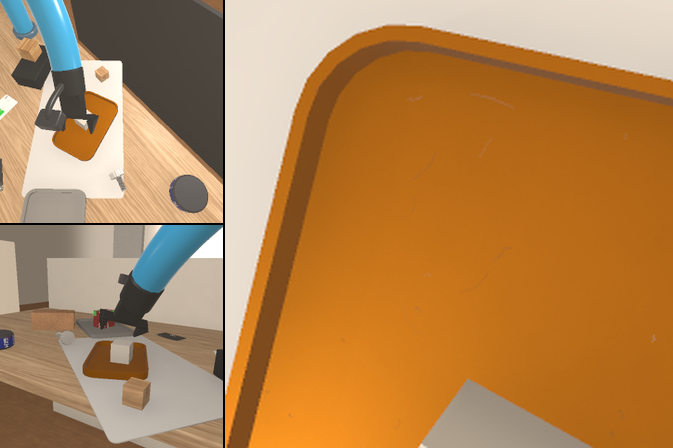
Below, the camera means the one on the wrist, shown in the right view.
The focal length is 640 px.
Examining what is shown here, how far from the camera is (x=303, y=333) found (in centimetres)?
17.3

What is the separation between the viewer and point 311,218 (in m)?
0.17

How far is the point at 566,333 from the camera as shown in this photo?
156mm

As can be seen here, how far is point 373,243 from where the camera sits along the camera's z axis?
6.56 inches

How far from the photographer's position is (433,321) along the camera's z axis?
164 millimetres

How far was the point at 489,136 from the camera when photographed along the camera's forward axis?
0.517 feet

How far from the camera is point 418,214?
16.3cm

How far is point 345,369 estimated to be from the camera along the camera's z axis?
17.1 cm

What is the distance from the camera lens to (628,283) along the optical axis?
152mm
